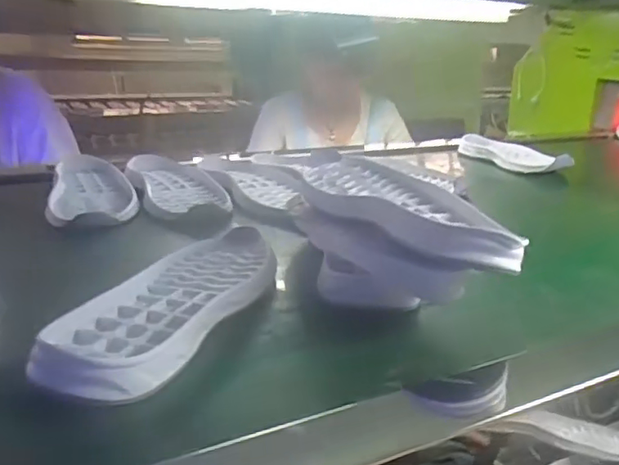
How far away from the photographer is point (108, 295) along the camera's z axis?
420 millimetres

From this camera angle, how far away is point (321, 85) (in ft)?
4.930

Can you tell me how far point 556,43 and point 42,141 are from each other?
3.784 feet

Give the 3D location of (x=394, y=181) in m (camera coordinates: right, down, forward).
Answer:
(0.077, -0.046, 0.534)

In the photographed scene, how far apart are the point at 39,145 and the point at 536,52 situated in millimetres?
1138

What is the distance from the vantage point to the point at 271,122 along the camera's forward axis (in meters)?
1.443

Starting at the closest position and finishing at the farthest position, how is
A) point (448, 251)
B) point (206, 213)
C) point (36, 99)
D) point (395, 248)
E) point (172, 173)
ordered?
point (448, 251) → point (395, 248) → point (206, 213) → point (172, 173) → point (36, 99)

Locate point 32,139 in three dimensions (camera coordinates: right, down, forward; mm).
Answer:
(-552, -185, 1203)

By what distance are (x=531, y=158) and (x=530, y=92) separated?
62.8cm

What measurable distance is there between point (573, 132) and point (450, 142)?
0.484 m

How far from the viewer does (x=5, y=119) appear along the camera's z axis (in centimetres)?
120.1

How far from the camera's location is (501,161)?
3.012ft

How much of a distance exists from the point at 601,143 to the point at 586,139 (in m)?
0.055

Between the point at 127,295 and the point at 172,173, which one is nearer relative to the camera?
the point at 127,295

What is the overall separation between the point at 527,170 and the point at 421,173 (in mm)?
163

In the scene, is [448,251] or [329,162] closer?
[448,251]

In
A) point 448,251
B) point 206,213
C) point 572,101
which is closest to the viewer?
point 448,251

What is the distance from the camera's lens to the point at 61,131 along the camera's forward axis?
122.1 cm

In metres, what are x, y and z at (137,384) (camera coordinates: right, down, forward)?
(-0.091, 0.081, 0.319)

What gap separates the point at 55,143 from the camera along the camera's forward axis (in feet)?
3.971

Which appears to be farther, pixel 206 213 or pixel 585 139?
pixel 585 139

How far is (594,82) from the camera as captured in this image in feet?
4.271

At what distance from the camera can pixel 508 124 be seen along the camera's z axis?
1.501 m
